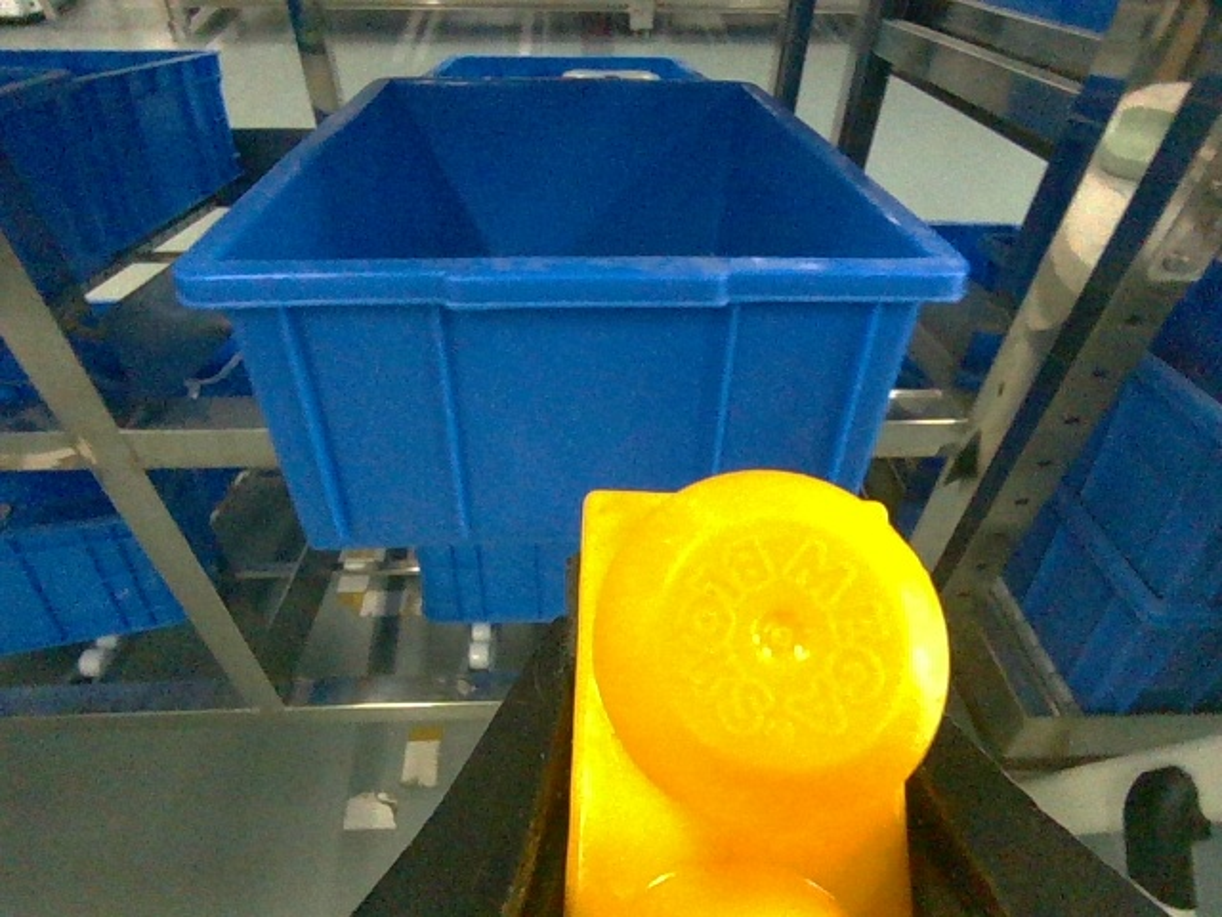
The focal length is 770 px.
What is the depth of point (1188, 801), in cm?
61.9
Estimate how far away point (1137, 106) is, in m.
0.44
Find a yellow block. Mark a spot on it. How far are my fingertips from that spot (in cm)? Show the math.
Where the fingertips would meet: at (691, 649), depth ≈ 10.0 cm
Yellow block: at (755, 690), depth ≈ 6.3 cm
Forward = object depth − fingertip depth = 6.3 − 10.0 = -3.7 cm
Right of the fingertips ≈ 0.2 cm
Down from the fingertips ≈ -0.5 cm
Total distance = √(forward² + right² + down²) = √((-3.7)² + 0.2² + (-0.5)²) = 3.7 cm
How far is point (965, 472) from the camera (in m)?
0.64
